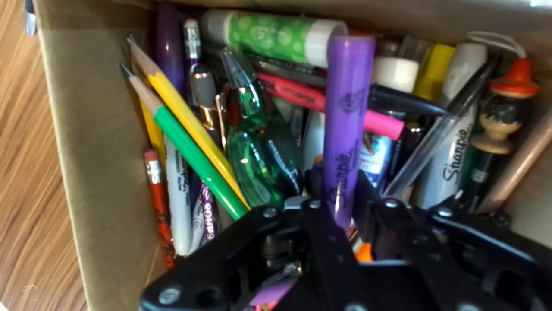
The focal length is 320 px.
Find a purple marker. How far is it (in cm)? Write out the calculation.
Position in the image: (349, 91)
Edge pixels: (324, 132), (362, 136)
Size in pixels = √((362 − 324)² + (136 − 132)²) = 38 px
True size ≈ 1.6 cm
Distance = focal length × true size / size in pixels = 320 × 1.6 / 38 = 13.5 cm
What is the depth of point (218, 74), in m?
0.163
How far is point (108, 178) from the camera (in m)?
0.141
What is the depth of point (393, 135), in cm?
15.0
